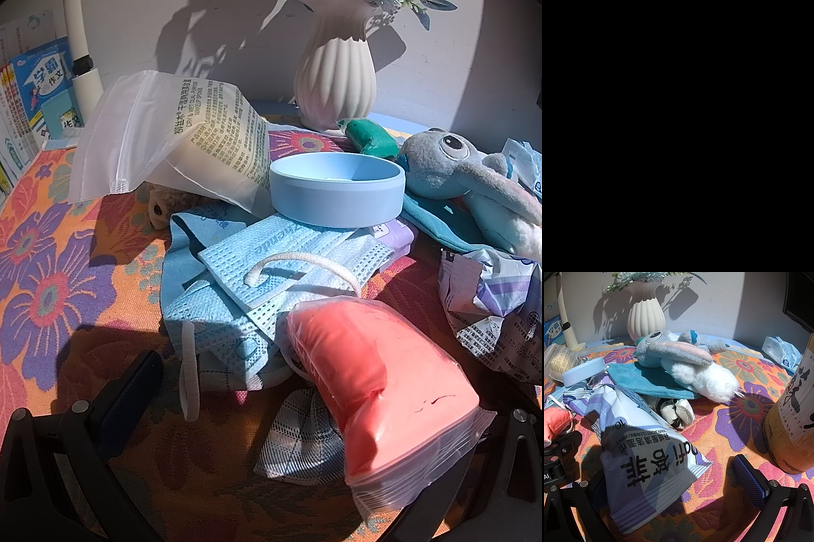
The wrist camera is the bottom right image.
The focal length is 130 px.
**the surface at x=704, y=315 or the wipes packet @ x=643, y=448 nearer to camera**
wipes packet @ x=643, y=448

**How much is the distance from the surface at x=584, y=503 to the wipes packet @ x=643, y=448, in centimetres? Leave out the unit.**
4.9

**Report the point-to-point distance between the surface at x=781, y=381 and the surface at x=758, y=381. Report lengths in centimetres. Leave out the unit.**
7.2

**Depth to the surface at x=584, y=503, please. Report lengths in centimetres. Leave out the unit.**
3.9

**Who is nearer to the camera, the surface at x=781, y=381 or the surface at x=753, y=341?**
surface at x=781, y=381

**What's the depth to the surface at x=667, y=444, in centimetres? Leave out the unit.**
7.3

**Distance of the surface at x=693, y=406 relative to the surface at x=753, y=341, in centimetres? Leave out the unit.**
37.5

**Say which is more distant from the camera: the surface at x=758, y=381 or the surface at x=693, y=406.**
surface at x=758, y=381

